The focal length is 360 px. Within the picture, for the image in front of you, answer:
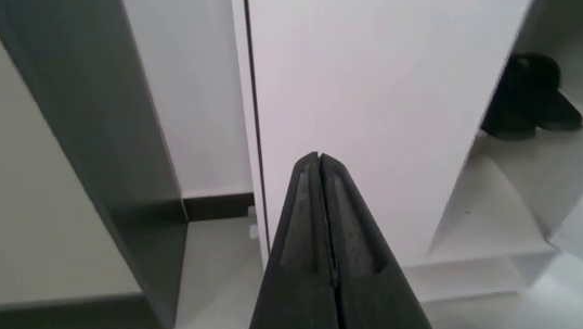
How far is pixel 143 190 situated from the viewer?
51.0 centimetres

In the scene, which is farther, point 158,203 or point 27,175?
point 158,203

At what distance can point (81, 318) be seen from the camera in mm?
546

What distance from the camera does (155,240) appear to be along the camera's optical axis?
540mm

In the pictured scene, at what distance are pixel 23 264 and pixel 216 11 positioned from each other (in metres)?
0.408

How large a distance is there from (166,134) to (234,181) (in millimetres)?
164

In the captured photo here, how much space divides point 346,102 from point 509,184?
1.598ft

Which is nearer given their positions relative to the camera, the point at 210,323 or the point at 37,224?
the point at 37,224

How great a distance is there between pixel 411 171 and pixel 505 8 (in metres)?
0.172

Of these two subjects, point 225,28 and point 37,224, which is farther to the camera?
point 225,28

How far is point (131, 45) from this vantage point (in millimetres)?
512

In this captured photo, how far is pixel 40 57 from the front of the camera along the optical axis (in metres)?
0.295

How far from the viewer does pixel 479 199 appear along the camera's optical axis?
24.66 inches

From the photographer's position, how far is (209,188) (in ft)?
2.391

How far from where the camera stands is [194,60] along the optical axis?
21.81 inches

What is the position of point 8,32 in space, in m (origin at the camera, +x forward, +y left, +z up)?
(0.261, 0.204, 0.095)

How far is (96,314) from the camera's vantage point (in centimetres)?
54.0

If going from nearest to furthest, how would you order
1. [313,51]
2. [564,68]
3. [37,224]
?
1. [313,51]
2. [37,224]
3. [564,68]

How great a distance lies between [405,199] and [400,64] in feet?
0.582

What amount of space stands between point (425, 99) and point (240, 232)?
508 millimetres

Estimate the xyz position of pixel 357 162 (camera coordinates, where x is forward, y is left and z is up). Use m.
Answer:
(0.373, -0.067, 0.002)

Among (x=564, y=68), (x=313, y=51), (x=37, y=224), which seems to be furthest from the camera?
(x=564, y=68)

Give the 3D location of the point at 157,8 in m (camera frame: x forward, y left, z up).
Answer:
(0.502, 0.185, 0.214)
